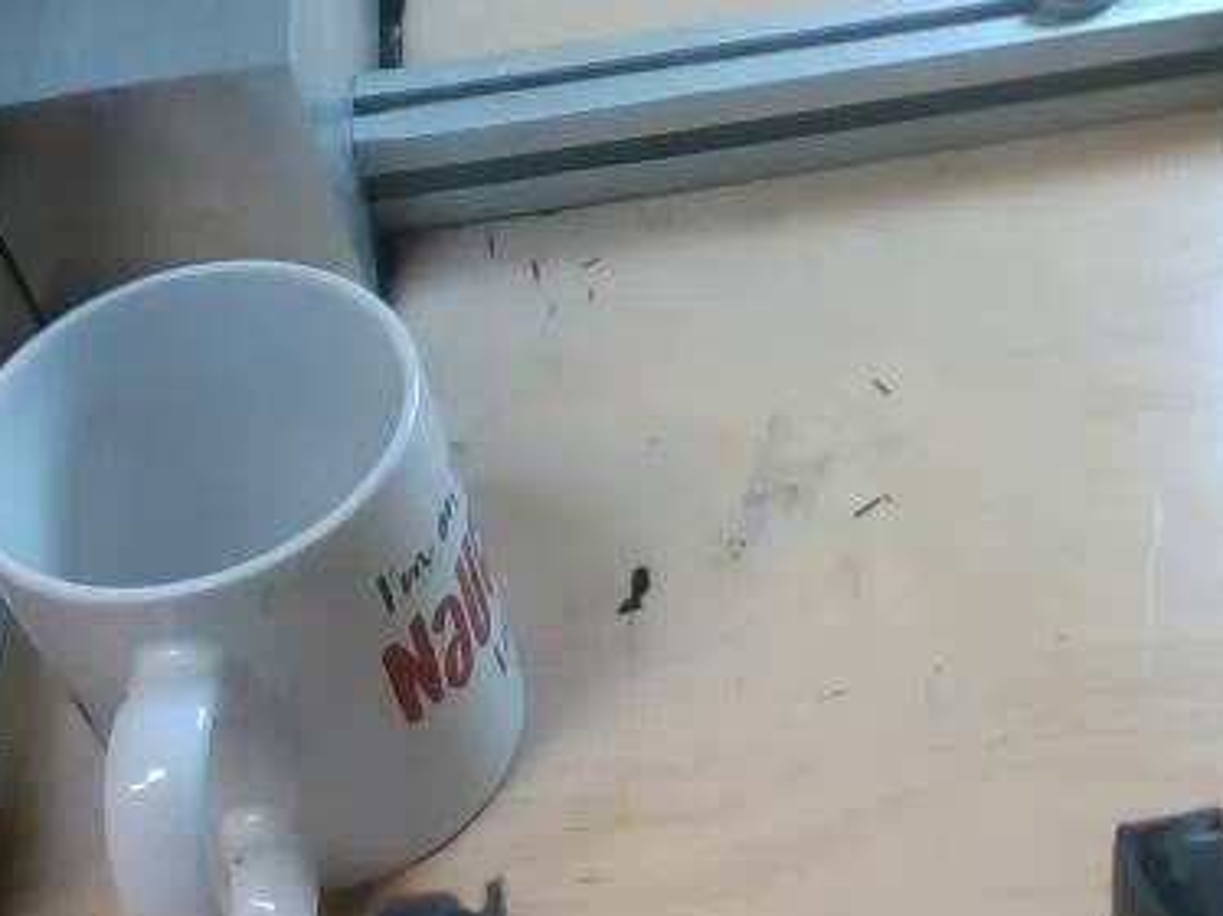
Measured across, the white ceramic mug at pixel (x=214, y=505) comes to 8 centimetres.
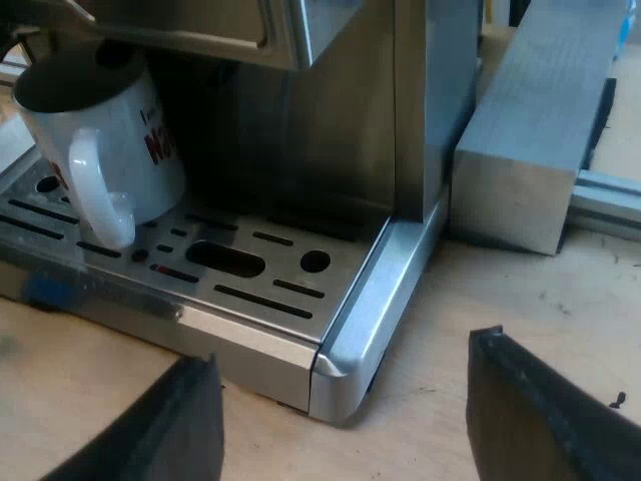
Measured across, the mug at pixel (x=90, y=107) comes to 7 centimetres.
